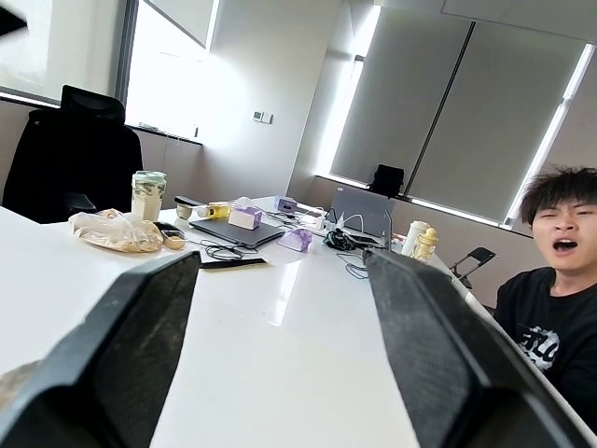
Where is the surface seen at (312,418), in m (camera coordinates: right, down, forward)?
(0.024, 0.216, 0.342)

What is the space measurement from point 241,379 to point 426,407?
354mm

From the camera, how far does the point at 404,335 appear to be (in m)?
0.074

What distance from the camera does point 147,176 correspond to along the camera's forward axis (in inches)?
29.29

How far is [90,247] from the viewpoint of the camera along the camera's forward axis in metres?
0.599

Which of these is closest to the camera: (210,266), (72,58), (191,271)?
(191,271)

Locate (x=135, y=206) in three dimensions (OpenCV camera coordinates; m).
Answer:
(-0.419, -0.088, 0.758)

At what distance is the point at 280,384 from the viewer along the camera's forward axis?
1.250ft

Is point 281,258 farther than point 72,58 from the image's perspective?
No

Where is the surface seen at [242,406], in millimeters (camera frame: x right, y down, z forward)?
(-59, 196, 335)

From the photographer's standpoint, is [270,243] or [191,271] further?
[270,243]

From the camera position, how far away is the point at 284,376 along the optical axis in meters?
0.395

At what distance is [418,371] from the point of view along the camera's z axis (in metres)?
0.068

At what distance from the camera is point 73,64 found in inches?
54.76

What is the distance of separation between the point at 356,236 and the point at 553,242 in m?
0.668

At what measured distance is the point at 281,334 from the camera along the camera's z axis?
1.591ft

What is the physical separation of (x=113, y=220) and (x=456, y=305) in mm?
753

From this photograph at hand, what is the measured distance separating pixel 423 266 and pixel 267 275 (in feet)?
2.093

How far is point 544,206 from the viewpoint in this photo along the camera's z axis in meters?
0.680

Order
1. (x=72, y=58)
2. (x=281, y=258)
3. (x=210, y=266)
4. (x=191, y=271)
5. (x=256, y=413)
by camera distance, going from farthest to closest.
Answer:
(x=72, y=58)
(x=281, y=258)
(x=210, y=266)
(x=256, y=413)
(x=191, y=271)

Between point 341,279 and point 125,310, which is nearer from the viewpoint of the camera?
point 125,310

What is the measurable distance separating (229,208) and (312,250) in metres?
0.352

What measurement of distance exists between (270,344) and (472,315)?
0.426 meters
